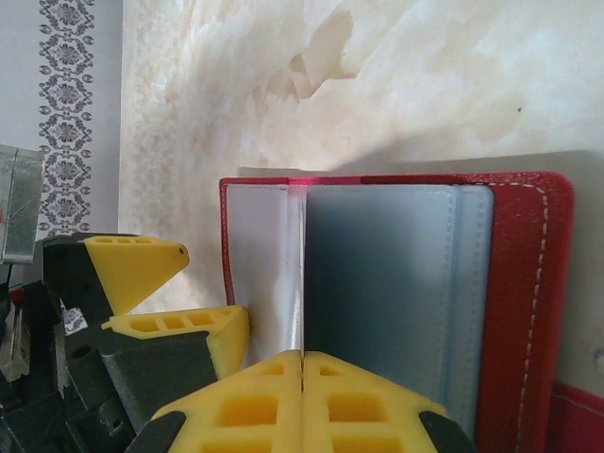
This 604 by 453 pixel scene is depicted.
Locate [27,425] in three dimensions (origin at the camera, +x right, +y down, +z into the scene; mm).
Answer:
(-100, 71, 134)

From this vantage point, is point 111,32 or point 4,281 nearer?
point 4,281

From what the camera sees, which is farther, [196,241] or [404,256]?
[196,241]

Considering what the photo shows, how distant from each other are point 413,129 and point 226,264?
121 millimetres

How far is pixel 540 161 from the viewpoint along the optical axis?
0.253ft

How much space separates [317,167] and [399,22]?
0.055 metres

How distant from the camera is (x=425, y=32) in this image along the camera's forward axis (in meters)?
0.101

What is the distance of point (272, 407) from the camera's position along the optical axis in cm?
7.1

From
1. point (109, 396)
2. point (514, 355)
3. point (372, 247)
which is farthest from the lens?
point (109, 396)

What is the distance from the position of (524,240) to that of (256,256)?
4.45 inches

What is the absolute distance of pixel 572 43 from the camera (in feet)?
0.238

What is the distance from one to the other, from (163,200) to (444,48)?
0.964 feet

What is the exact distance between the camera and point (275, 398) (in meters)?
0.070

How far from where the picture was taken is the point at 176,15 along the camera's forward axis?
0.308m

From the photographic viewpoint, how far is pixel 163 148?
340 mm

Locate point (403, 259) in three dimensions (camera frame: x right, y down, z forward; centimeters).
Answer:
(2.6, 0.7, 9.6)

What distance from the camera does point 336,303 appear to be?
0.390 feet
